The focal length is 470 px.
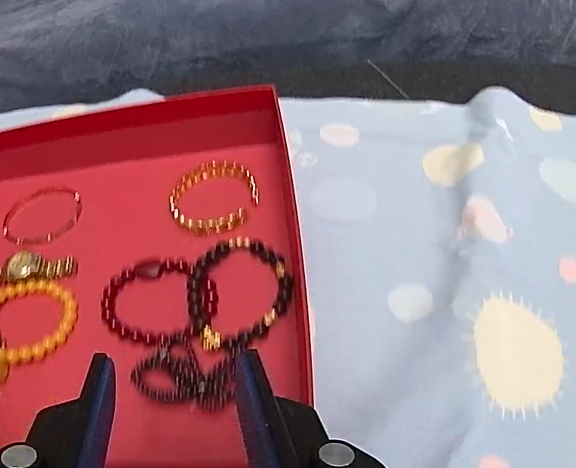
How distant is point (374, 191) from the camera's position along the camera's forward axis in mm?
302

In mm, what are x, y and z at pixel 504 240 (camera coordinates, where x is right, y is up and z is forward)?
(130, -3, 258)

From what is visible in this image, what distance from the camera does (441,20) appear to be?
0.785 meters

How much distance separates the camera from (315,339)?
9.02 inches

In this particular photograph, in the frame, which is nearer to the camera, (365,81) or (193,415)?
(193,415)

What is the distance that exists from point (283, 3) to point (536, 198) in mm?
622

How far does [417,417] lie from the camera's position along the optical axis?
0.193 m

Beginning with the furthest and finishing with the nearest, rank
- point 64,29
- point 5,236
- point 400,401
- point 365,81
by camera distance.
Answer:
point 64,29 > point 365,81 > point 5,236 > point 400,401

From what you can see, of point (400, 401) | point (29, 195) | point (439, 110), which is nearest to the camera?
point (400, 401)

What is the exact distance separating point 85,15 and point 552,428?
35.70 inches

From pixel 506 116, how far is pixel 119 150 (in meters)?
0.298

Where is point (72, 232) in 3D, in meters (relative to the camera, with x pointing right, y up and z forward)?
(-0.142, 0.001, 0.287)

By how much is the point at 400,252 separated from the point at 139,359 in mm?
155

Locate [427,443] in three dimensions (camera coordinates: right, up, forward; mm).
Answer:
(65, -88, 184)

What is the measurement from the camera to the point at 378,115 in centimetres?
36.3

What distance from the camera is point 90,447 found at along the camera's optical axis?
0.078m

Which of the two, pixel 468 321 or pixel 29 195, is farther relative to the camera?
pixel 29 195

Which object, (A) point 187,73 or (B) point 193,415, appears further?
(A) point 187,73

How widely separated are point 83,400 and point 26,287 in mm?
195

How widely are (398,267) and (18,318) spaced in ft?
0.728

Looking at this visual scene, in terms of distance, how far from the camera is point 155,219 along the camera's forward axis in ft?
0.955

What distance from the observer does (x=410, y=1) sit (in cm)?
77.2

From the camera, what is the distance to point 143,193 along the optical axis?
1.011 feet
